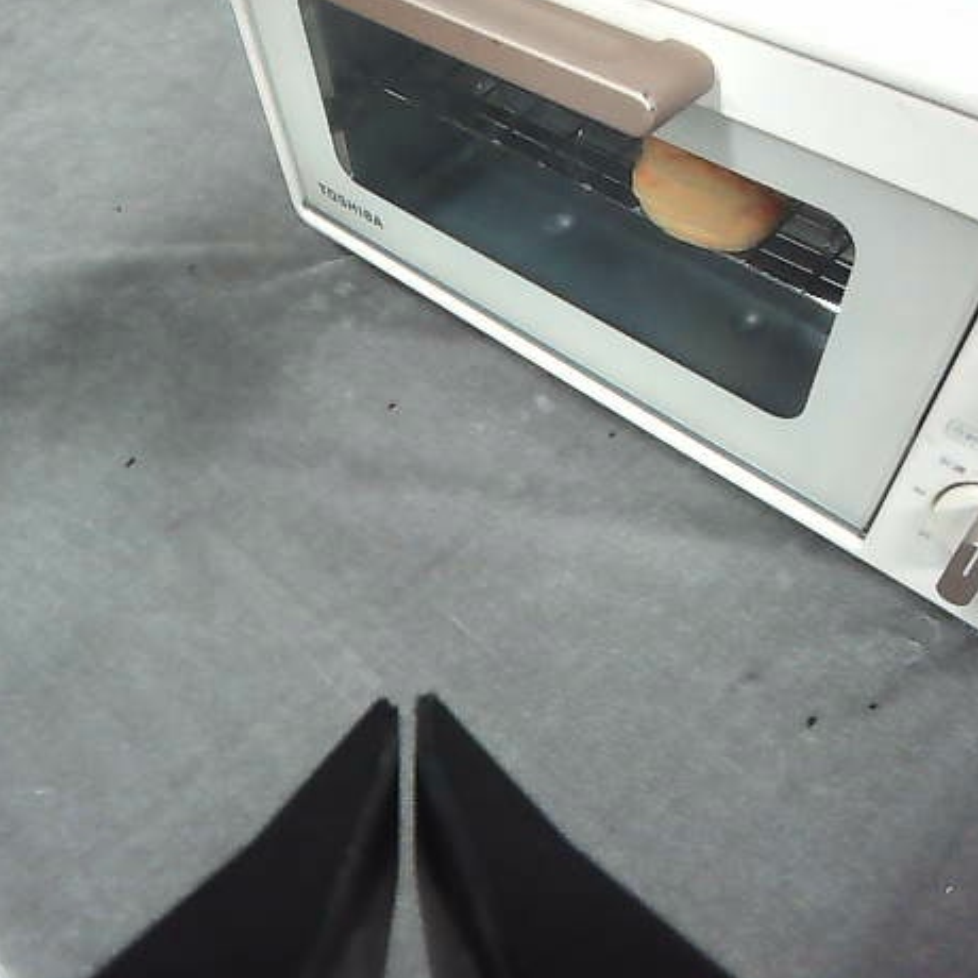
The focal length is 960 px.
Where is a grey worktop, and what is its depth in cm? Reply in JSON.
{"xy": [132, 526], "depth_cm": 42.1}
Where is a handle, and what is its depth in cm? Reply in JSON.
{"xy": [555, 52], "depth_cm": 24.9}
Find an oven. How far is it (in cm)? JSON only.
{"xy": [896, 271], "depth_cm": 24.8}
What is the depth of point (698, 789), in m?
0.330
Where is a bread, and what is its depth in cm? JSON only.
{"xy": [704, 198], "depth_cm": 30.0}
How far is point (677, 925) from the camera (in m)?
0.308
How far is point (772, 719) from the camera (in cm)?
33.9
